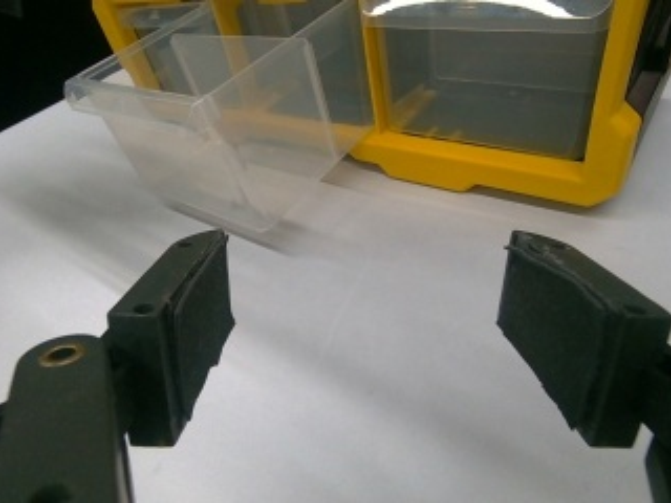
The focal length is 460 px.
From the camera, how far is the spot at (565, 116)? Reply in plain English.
The camera sees the spot at (565, 116) at a depth of 21.7 cm.
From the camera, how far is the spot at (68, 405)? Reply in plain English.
The camera sees the spot at (68, 405) at a depth of 5.7 cm.
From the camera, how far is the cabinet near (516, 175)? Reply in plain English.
The camera sees the cabinet near (516, 175) at a depth of 23.7 cm.
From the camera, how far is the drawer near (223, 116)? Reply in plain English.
The camera sees the drawer near (223, 116) at a depth of 19.4 cm.
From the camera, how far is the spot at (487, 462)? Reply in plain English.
The camera sees the spot at (487, 462) at a depth of 15.7 cm.
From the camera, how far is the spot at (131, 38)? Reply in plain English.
The camera sees the spot at (131, 38) at a depth of 38.0 cm.
